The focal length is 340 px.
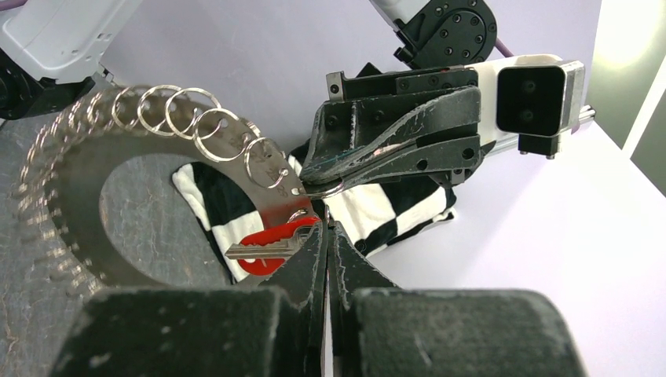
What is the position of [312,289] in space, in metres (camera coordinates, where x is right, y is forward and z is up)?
(-0.004, 0.077, -0.023)

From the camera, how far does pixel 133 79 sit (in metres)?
0.679

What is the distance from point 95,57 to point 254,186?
12.34 inches

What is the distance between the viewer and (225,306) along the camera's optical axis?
3.3cm

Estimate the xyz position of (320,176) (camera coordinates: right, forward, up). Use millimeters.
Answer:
(-5, 163, 6)

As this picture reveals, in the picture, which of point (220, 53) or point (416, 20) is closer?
point (416, 20)

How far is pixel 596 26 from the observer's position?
72.4cm

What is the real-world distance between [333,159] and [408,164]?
5.2cm

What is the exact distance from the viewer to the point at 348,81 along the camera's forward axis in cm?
22.9

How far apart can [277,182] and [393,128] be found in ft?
0.245

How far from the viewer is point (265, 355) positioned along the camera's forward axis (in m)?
0.031

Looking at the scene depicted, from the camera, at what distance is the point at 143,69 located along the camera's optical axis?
67.6cm

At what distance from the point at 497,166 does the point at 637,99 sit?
169.9 cm

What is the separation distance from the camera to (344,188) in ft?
0.569

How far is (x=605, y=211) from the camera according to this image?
0.773 meters

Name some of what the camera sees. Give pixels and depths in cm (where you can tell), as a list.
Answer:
- red-headed key (270, 239): 15.5 cm
- keyring (86, 204)

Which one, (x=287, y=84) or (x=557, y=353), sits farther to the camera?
(x=287, y=84)

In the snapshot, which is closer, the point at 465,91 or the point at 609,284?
the point at 465,91
